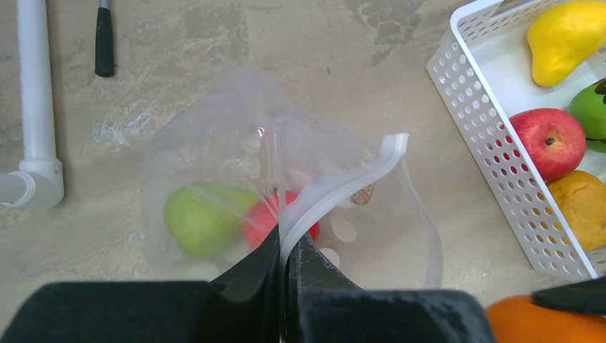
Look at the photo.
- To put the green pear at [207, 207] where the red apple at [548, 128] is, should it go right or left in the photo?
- Right.
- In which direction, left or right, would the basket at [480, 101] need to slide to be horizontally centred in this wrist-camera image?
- Left.
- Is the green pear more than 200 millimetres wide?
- No.
